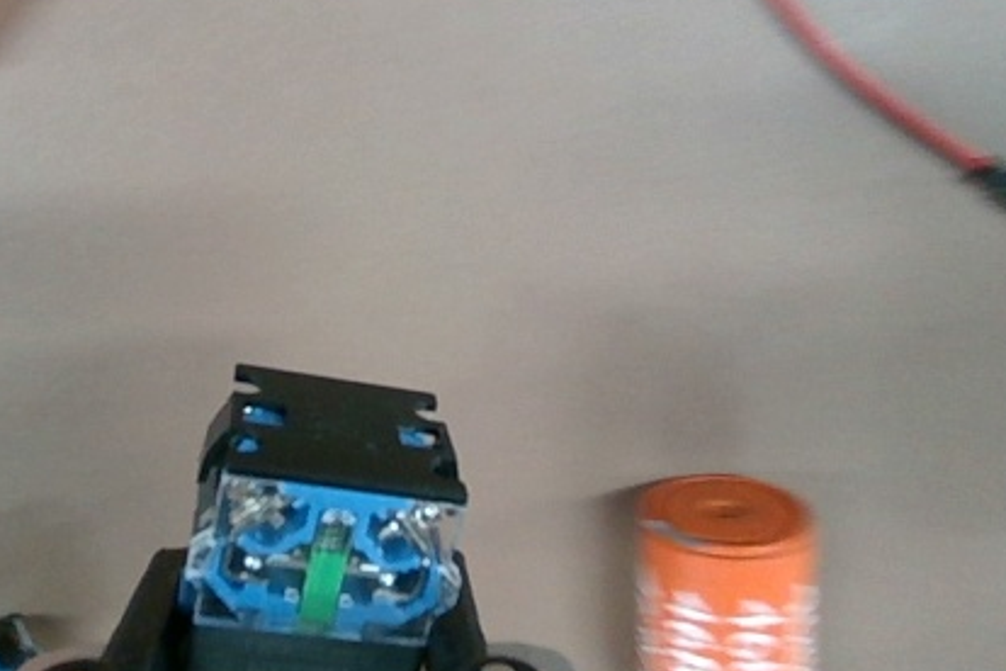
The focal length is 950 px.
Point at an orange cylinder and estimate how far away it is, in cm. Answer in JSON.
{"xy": [727, 540], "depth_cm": 25.0}
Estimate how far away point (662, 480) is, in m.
0.285
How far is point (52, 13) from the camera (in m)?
0.252
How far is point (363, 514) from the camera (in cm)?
12.8
